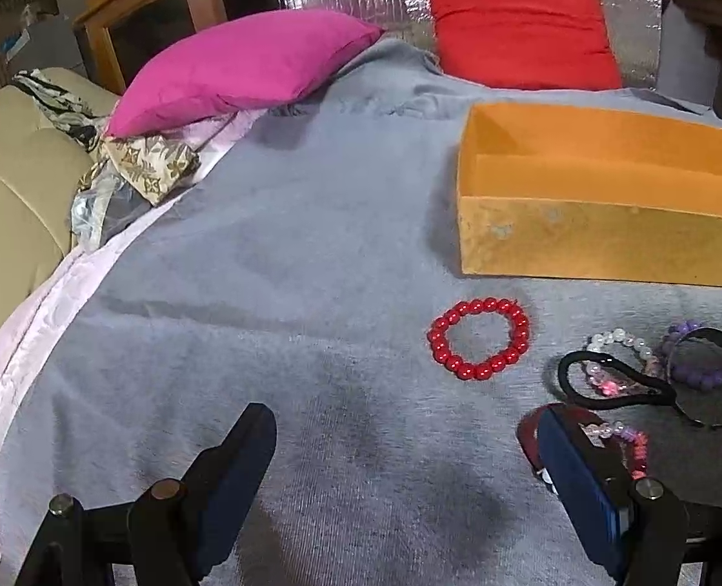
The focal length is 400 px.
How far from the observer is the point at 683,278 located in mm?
207

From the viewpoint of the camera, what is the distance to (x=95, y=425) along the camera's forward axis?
0.243 metres

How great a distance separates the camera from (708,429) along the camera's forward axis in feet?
0.462

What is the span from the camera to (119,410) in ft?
0.813

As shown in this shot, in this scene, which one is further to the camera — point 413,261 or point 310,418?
point 413,261

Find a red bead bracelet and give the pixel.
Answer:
[480,337]

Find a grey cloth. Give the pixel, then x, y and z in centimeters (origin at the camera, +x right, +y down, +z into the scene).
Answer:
(288, 311), at (-5.2, 1.3, 28.1)

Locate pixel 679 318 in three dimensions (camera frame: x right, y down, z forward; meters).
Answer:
(0.205, 0.016, 0.195)

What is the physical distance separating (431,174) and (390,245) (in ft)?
0.404

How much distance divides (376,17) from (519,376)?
0.971 meters

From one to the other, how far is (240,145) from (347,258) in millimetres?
350

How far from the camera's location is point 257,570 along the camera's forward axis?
0.154 meters

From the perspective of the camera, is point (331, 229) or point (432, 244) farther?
point (331, 229)

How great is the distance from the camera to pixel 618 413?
6.66 inches

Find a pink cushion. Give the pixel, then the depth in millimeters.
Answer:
(243, 60), 432 millimeters

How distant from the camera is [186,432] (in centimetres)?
22.3

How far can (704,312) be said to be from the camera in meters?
0.192

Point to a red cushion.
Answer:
(521, 24)

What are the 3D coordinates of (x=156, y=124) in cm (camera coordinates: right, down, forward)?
(-33.1, -26.6, 52.9)

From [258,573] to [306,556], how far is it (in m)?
0.027

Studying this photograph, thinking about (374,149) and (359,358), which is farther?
(374,149)
